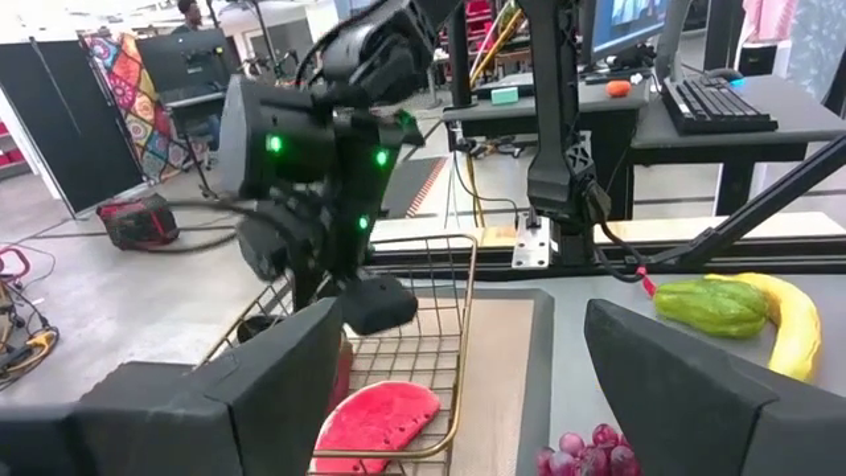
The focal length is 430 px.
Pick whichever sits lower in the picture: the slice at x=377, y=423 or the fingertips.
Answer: The slice at x=377, y=423.
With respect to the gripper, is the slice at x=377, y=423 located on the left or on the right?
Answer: Left.
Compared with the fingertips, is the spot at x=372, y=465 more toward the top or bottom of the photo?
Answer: Bottom.
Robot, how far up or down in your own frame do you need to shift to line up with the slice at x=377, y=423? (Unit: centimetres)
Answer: Down 23.2 cm.
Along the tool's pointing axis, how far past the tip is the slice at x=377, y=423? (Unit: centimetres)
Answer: 21.0 cm.
